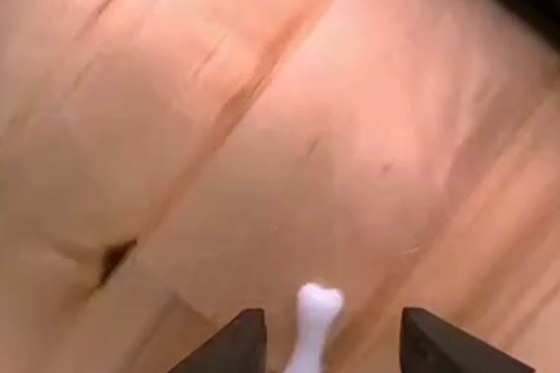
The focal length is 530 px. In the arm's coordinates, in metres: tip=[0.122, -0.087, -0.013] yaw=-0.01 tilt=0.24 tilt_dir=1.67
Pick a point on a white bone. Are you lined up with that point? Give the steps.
White bone: at (306, 342)
Spot straight below the gripper: (340, 325)
Offset right in the image ≈ -0.008 m
Offset up in the image ≈ -0.004 m
Image right, in the arm's axes = (cos(yaw), sin(yaw)) = (cos(-0.01), sin(-0.01)) = (1.000, -0.010)
Image up, in the arm's axes = (-sin(yaw), cos(yaw)) = (0.010, 1.000)
Move = offset right × image right + offset up × image up = -0.008 × (1.000, -0.010) + (-0.004) × (0.010, 1.000) = (-0.008, -0.004) m
Target = tip + move = (0.122, -0.087) + (-0.008, -0.004) = (0.114, -0.091) m
Distance to move = √((-0.008)² + (-0.004)²) = 0.009 m
Lined up (within 0.02 m)? 0.009 < 0.02, so yes
